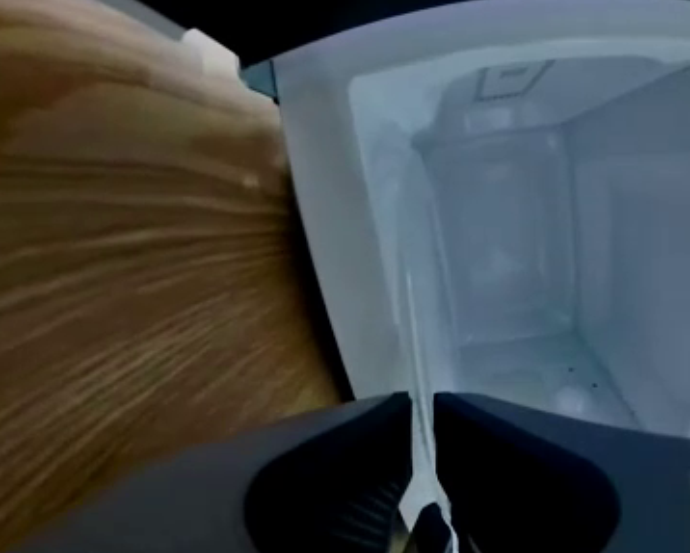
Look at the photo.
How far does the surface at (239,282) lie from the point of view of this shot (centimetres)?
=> 10 centimeters or so.
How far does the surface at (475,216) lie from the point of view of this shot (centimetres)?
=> 31 centimeters or so.
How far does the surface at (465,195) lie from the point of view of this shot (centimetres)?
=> 31 centimeters or so.
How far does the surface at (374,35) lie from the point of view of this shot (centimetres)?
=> 7 centimeters or so.
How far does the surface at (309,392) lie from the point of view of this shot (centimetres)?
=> 13 centimeters or so.
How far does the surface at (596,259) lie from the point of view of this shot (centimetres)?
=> 22 centimeters or so.
